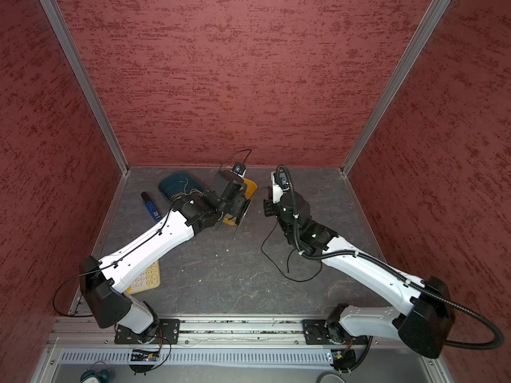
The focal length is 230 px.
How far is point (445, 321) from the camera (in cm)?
43.6
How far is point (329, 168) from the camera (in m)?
1.236
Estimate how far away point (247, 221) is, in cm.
103.6
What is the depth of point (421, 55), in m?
0.797
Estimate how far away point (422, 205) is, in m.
0.788
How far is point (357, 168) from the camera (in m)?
1.174
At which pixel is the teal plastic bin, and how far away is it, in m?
(175, 184), 1.149 m
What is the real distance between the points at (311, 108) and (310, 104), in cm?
1.9
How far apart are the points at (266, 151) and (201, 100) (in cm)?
41.4
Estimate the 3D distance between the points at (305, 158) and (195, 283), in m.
0.818
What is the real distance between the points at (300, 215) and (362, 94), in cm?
72.4
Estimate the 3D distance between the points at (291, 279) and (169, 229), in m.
0.593
